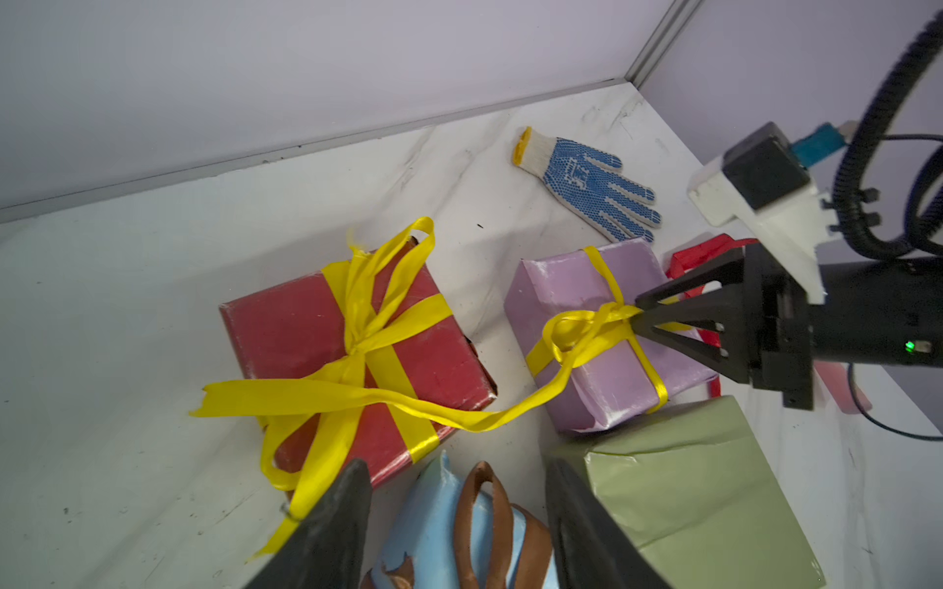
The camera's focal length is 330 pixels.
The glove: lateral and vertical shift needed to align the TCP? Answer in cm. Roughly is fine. 15 centimeters to the right and 2 centimeters up
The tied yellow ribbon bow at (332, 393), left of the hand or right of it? left
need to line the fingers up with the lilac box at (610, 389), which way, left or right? right
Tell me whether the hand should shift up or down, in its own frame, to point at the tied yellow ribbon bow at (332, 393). down
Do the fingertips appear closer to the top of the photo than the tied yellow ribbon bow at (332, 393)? no
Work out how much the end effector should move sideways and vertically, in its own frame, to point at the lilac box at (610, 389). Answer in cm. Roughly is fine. 11 centimeters to the right and 9 centimeters down
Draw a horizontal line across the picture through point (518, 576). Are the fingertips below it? no
